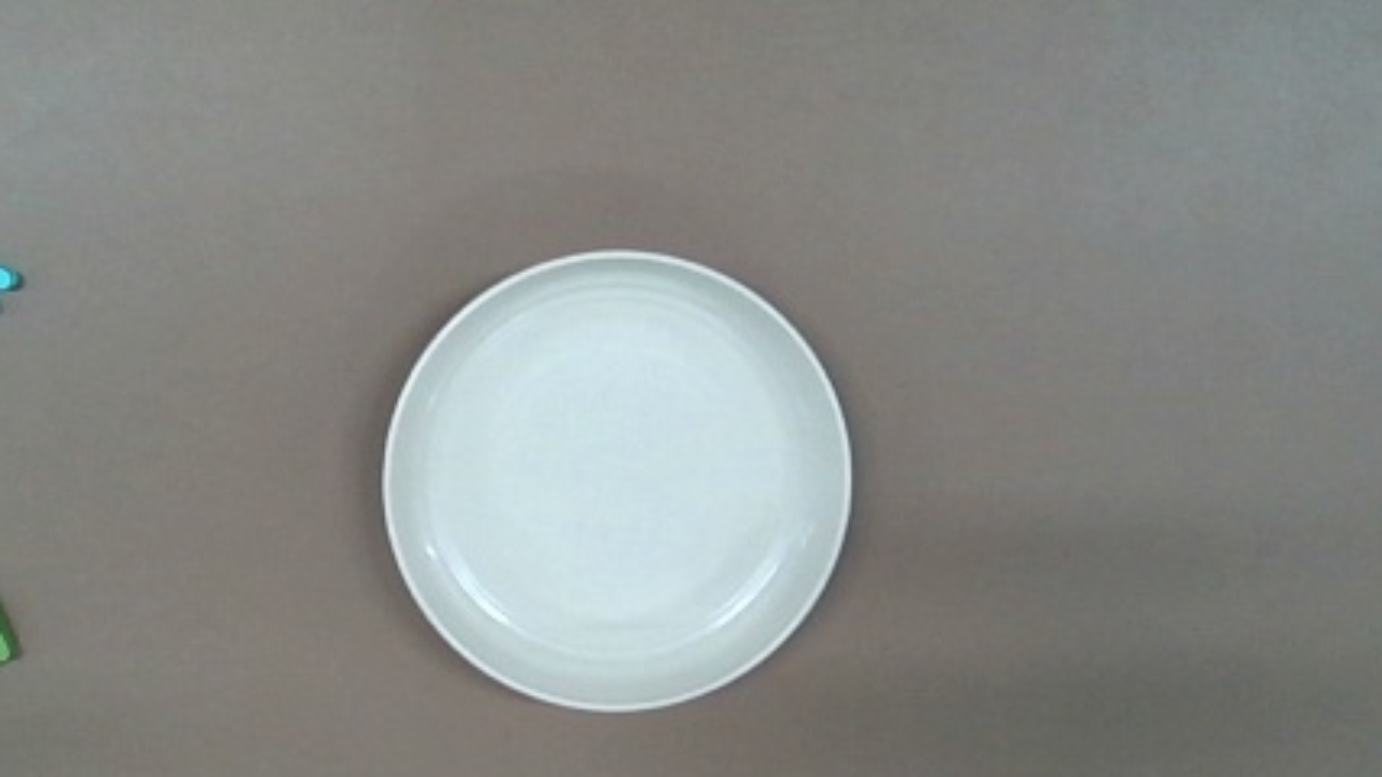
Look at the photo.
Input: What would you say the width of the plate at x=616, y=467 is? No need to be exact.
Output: 198 mm
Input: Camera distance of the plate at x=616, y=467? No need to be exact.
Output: 550 mm
